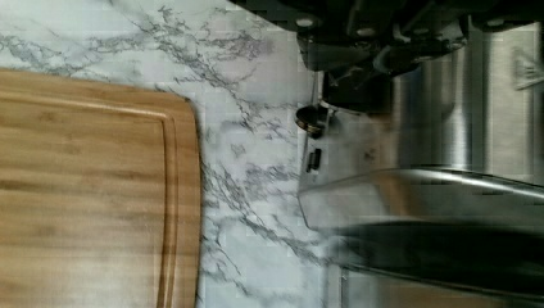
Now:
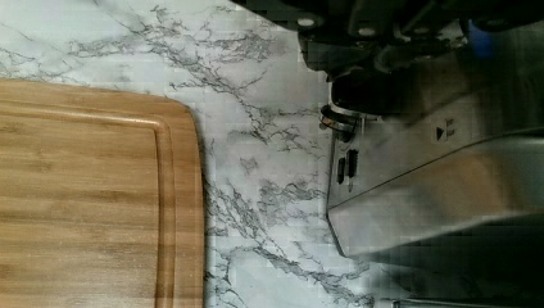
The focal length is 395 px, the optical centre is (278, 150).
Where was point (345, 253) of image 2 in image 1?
[310, 226]
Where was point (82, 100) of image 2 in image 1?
[103, 95]
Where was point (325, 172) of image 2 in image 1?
[300, 159]
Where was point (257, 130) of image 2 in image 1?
[245, 120]
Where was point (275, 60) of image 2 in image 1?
[263, 59]
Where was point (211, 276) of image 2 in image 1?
[204, 238]
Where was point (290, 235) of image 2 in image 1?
[269, 209]
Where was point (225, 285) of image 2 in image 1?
[215, 246]
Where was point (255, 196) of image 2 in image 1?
[242, 177]
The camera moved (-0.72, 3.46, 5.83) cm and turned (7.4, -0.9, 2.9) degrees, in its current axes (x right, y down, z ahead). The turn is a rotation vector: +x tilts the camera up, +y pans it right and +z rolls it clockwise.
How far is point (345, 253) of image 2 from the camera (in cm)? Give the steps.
Same point in image 1: (310, 226)
Lens distortion: small
With the camera's turn undone = (310, 226) rotated by (-7.4, 0.9, -2.9) degrees = (323, 279)
Shift in y = 279 - 253 = 26 px
Pixels from centre = 279 - 150 = 129 px
Depth = (focal length * move down - pixels from centre * move ahead) / shift = (395 * 3.46 - 129 * 5.83) / 26 = (1366.7 - 752.07) / 26 = 614.63 / 26 = 23.6 cm
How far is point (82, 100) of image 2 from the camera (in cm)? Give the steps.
Same point in image 1: (103, 95)
Lens distortion: small
With the camera's turn undone = (103, 95) rotated by (-7.4, 0.9, -2.9) degrees = (111, 155)
Shift in y = 155 - 100 = 55 px
Pixels from centre = 155 - 150 = 5 px
Depth = (focal length * move down - pixels from centre * move ahead) / shift = (395 * 3.46 - 5 * 5.83) / 55 = (1366.7 - 29.15) / 55 = 1337.55 / 55 = 24.3 cm
